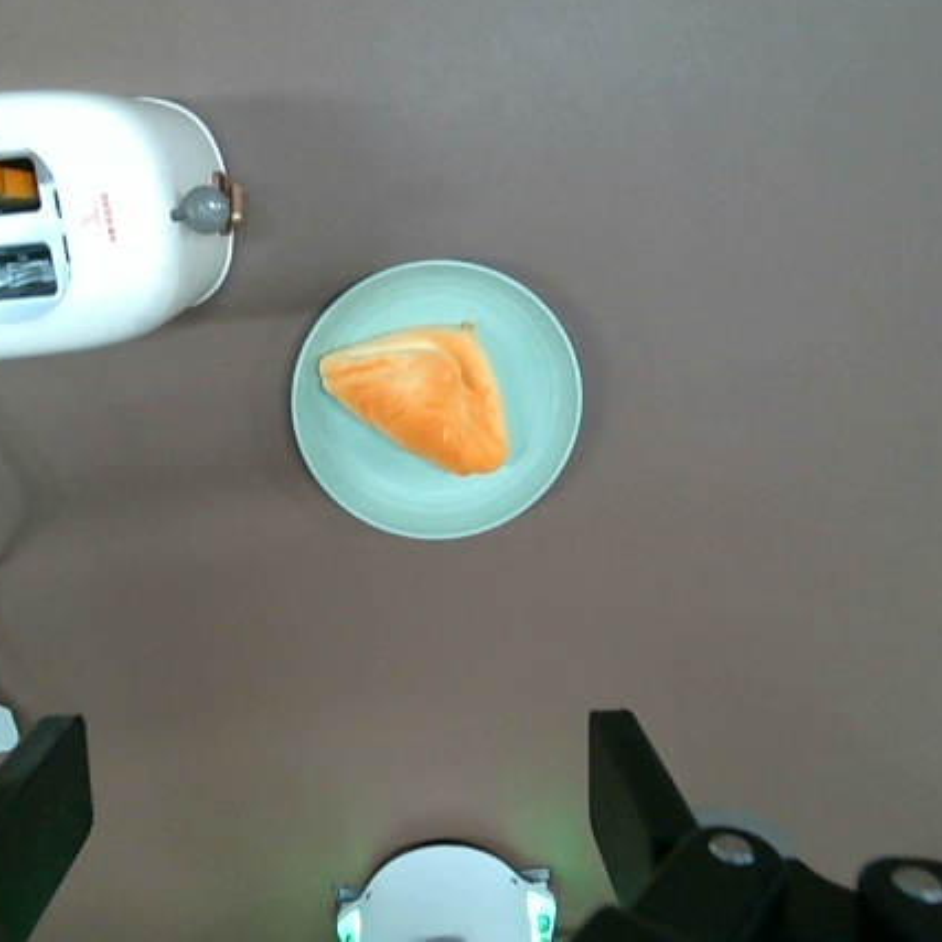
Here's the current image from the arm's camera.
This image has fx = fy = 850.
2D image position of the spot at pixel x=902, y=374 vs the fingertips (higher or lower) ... higher
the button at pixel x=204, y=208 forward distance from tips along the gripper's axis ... 28.6 cm
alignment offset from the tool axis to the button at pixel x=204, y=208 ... 9.0 cm to the left and 12.1 cm up
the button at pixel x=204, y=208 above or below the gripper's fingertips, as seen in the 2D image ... above
